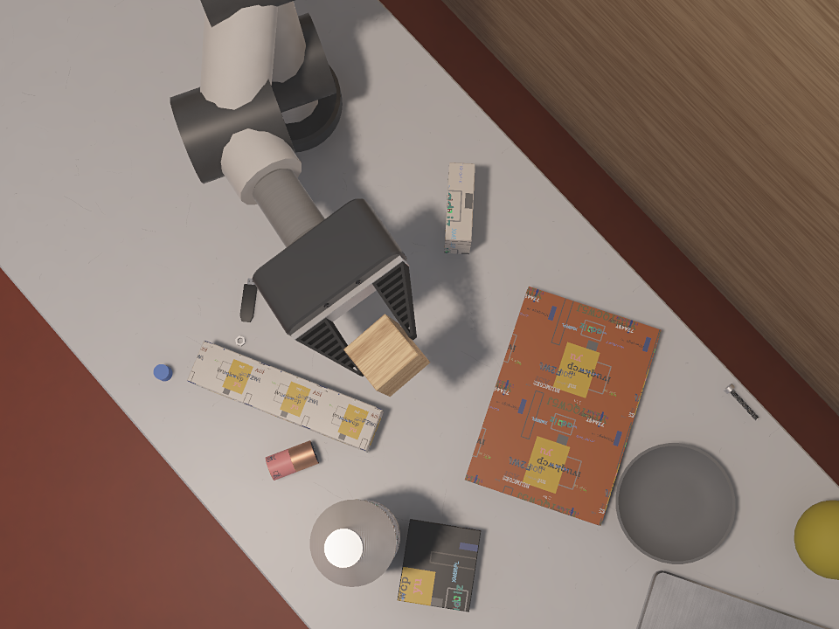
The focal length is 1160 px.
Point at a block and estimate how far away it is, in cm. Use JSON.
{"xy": [386, 355], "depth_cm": 97.3}
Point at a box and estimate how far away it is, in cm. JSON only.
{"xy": [460, 208], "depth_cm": 119.4}
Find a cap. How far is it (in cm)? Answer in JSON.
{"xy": [162, 372], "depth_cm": 121.8}
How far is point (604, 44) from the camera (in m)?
1.571
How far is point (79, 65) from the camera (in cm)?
129.2
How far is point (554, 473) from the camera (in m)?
1.199
